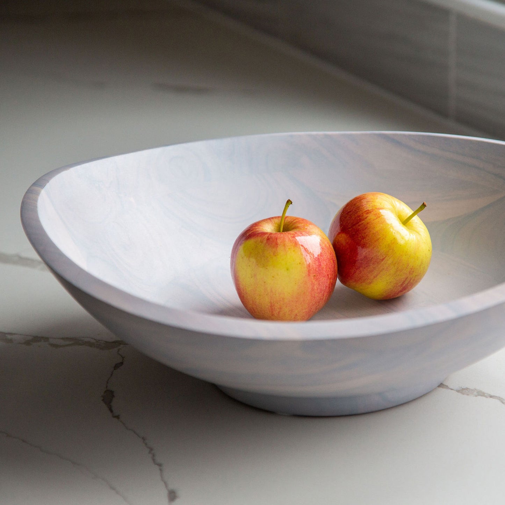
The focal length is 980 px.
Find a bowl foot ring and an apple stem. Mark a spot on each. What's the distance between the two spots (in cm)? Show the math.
Bowl foot ring: at (330, 401), depth ~ 62.6 cm
Apple stem: at (284, 214), depth ~ 67.7 cm
Gap across the image ~ 12.5 cm
Depth gap = 67.7 - 62.6 = 5.1 cm
Total distance = sqrt(gap across the image**2 + depth gap**2) = sqrt(12.5**2 + 5.1**2) = 13.5 cm
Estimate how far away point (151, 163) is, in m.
0.78
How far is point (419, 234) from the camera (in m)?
0.70
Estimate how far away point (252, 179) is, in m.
0.80
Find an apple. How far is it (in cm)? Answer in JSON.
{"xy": [283, 267], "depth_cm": 65.1}
